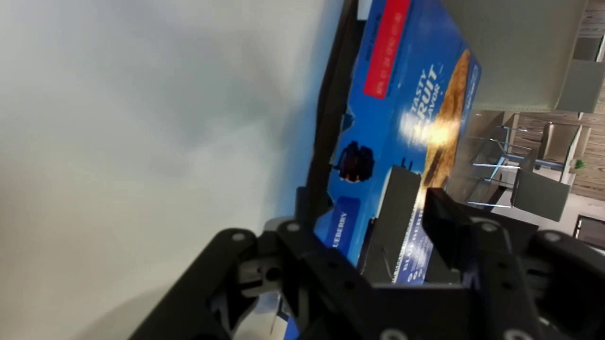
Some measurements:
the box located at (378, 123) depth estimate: 0.167 metres
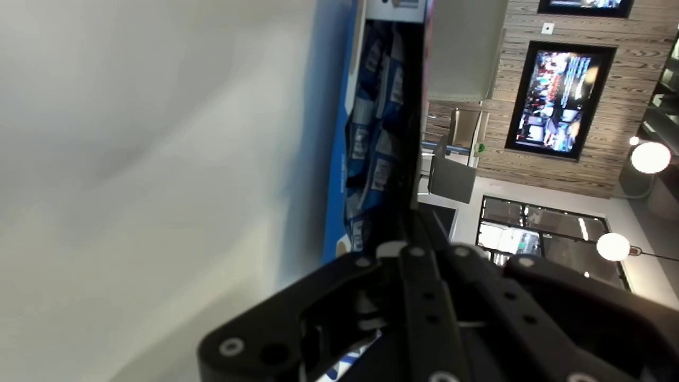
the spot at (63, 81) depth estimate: 0.083 metres
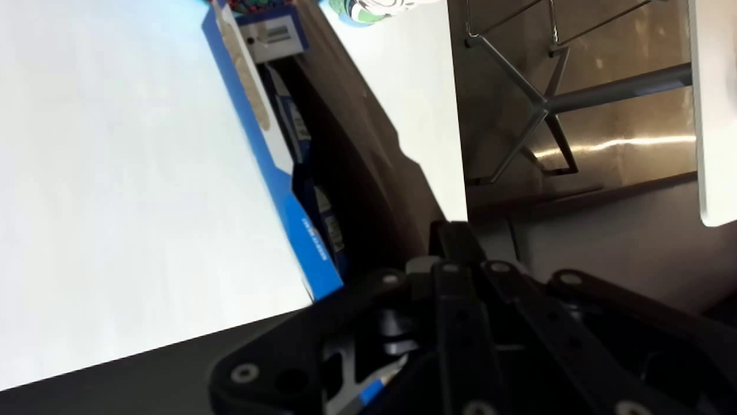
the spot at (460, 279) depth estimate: 0.121 metres
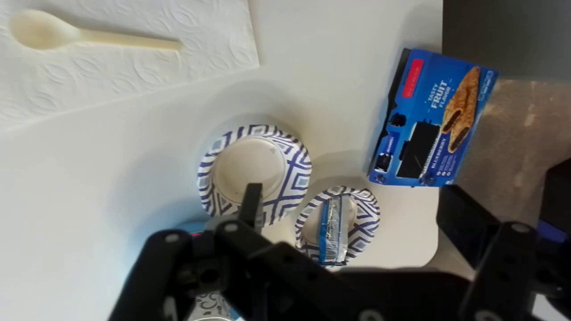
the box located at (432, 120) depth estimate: 0.469 metres
